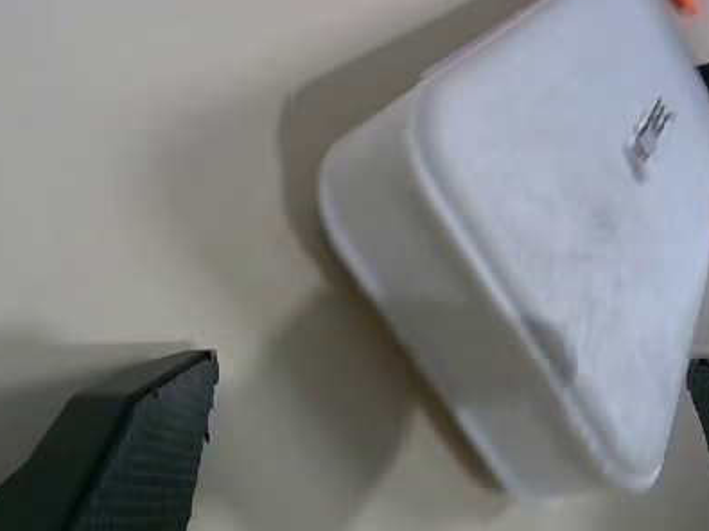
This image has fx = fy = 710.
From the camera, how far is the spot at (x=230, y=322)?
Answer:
about 11.1 centimetres
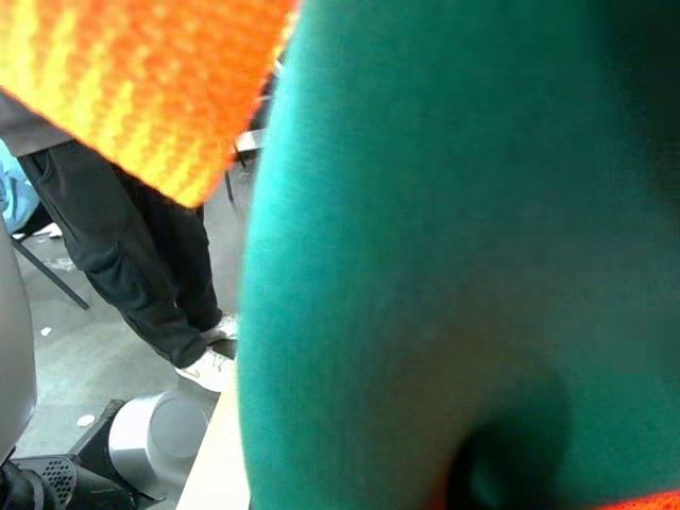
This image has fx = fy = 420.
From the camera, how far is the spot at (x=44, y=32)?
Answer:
about 7.5 centimetres
